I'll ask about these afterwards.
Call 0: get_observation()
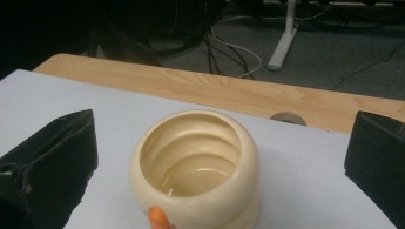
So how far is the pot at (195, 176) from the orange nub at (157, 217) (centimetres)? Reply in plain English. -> It's about 9.6 cm.
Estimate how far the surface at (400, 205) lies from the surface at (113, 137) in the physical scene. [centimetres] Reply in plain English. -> 32.9 cm
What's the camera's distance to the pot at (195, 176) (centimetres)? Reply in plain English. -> The camera is 26.2 cm from the pot at (195, 176).
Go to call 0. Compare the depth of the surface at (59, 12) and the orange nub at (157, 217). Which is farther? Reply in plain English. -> The farther one is the surface at (59, 12).
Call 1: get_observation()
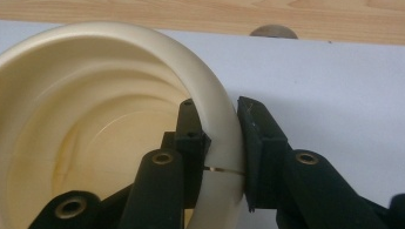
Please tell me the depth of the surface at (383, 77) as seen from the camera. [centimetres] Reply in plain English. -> 19.6 cm from the camera.
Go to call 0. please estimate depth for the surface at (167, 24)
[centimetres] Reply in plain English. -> Maybe 148.7 cm.
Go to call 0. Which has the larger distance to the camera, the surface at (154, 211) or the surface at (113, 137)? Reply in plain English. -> That's the surface at (113, 137).
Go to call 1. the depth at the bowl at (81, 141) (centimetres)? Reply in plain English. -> The bowl at (81, 141) sits about 16.2 cm away.
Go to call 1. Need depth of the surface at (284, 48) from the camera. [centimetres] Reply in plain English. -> Close to 22.4 cm.
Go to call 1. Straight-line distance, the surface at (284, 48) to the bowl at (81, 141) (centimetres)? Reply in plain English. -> Around 17.9 cm.
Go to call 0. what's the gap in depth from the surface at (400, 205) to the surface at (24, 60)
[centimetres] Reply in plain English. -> Roughly 102.8 cm.
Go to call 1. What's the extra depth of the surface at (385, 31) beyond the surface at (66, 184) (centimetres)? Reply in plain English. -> Something like 9.1 cm.
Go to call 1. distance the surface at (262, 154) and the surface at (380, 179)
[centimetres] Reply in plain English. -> I'd say 13.3 cm.
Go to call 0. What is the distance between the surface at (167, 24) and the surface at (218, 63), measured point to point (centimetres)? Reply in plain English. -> Looks like 38.3 cm.
